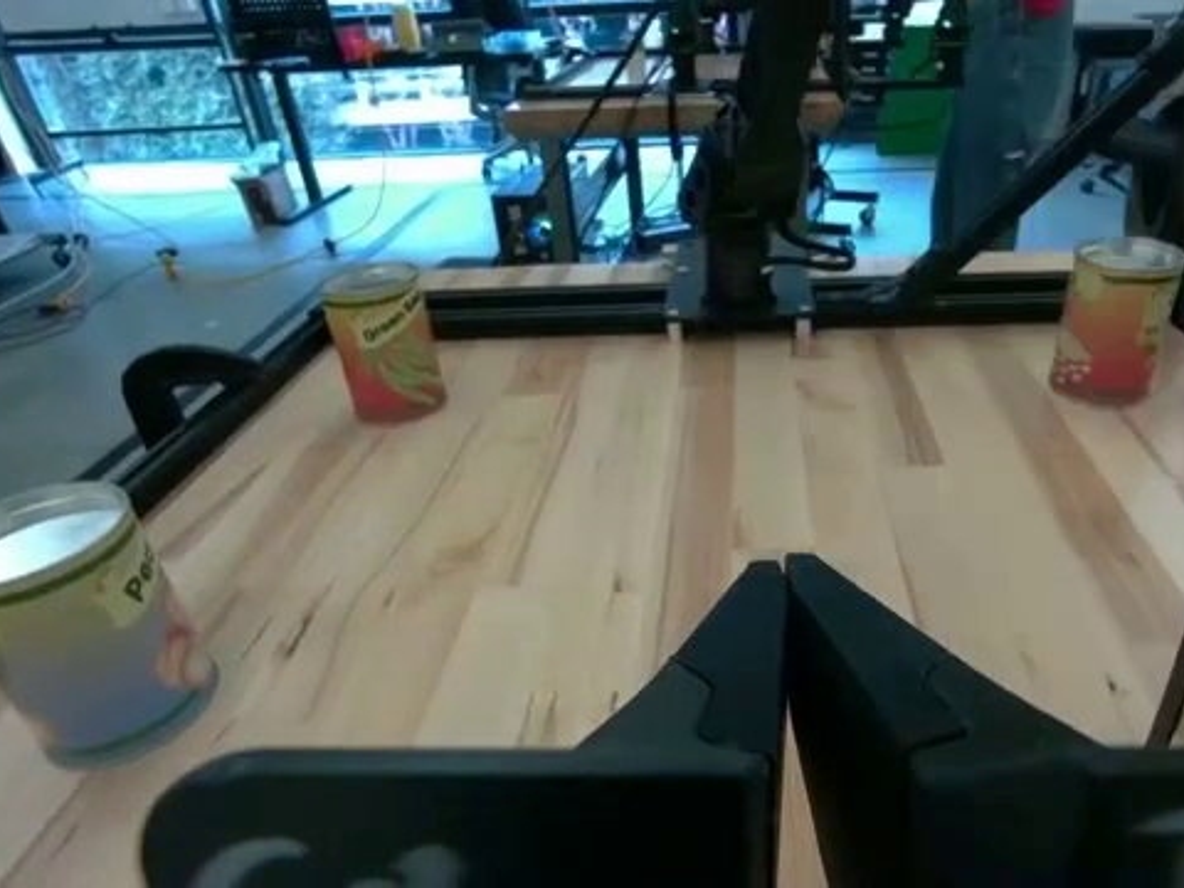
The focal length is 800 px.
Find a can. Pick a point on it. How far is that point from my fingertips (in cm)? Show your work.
Where the fingertips would meet: at (780, 591), depth ≈ 11.0 cm
Can: at (43, 578), depth ≈ 28.5 cm
Forward = object depth - fingertip depth = 28.5 - 11.0 = 17.5 cm
Right of the fingertips ≈ -24.9 cm
Down from the fingertips ≈ 2.7 cm
Distance = sqrt(forward^2 + right^2 + down^2) = sqrt(17.5^2 + (-24.9)^2 + 2.7^2) = 30.6 cm
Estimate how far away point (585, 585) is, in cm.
41.1
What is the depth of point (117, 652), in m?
0.310
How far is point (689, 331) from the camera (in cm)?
66.6
